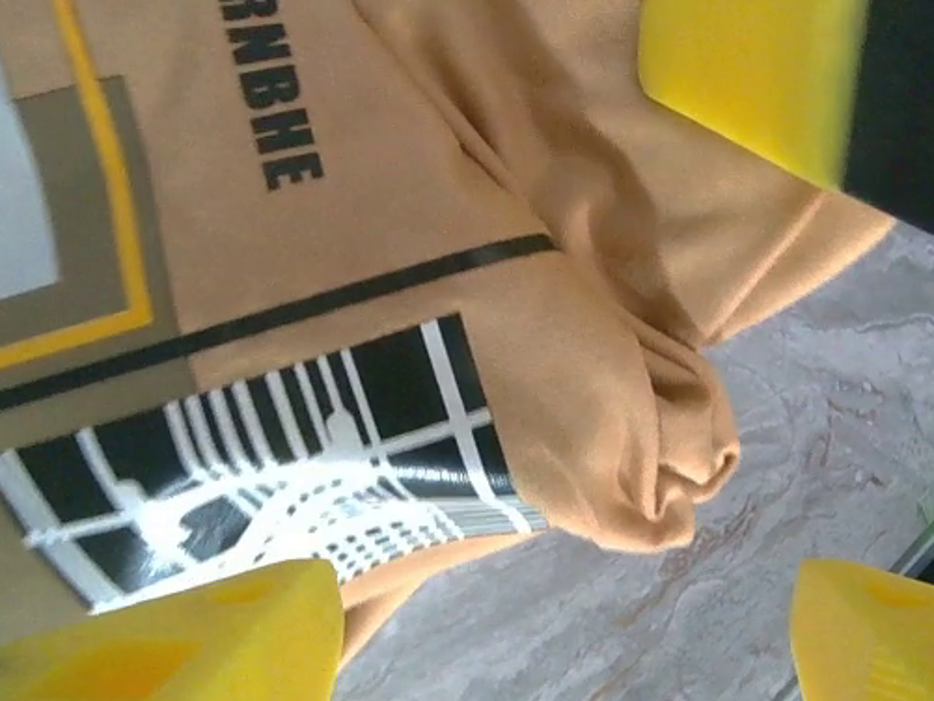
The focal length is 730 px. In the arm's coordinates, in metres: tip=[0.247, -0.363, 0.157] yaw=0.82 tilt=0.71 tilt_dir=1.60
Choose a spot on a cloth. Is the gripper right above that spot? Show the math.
Cloth: pixel (379, 220)
Going straight down, the gripper lands at: (449, 535)
Offset right in the picture ≈ -0.016 m
Offset up in the picture ≈ 0.051 m
Picture right, in the arm's axes = (cos(yaw), sin(yaw)) = (cos(0.82), sin(0.82)) = (0.682, 0.731)
Picture up, in the arm's axes = (-sin(yaw), cos(yaw)) = (-0.731, 0.682)
Move = offset right × picture right + offset up × picture up = -0.016 × (0.682, 0.731) + 0.051 × (-0.731, 0.682) = (-0.048, 0.023) m
Target = tip + move = (0.247, -0.363) + (-0.048, 0.023) = (0.199, -0.340) m
Length of the move = √((-0.048)² + 0.023²) = 0.053 m
Lined up (within 0.02 m)? 0.053 ≥ 0.02, so no
